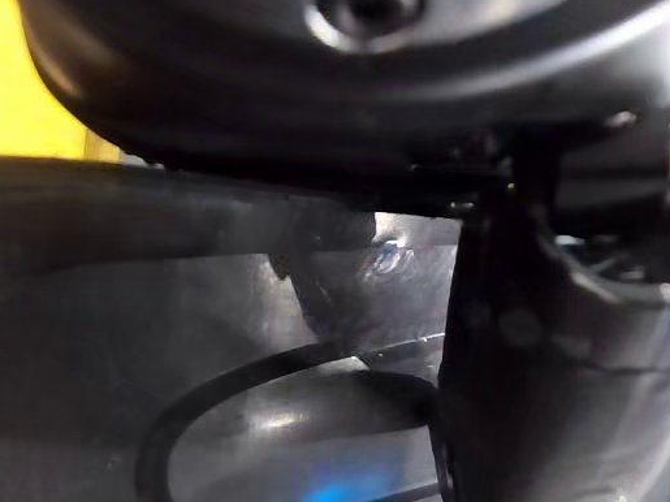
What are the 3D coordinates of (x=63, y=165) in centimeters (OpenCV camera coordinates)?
(-3.2, -1.0, 4.8)

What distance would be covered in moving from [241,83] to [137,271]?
2.9 cm

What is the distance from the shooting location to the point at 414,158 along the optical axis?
46 millimetres

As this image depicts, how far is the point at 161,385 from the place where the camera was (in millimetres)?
57

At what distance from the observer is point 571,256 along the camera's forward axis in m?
0.040

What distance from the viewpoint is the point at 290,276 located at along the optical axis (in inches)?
2.48

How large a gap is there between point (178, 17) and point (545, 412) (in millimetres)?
56

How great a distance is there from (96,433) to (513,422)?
0.190 ft

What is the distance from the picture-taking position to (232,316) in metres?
0.060

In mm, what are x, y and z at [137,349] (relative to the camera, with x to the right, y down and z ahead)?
(-28, 14, 55)

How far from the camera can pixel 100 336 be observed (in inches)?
2.09

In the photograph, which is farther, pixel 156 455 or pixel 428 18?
pixel 156 455

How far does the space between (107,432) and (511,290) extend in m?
0.059

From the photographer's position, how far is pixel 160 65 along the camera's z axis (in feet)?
0.133

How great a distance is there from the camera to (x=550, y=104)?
3.8cm

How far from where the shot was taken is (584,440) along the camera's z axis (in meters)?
0.044

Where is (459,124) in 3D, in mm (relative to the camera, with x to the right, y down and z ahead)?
(13, -13, 41)

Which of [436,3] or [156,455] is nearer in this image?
[436,3]

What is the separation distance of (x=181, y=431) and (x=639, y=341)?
6.5cm
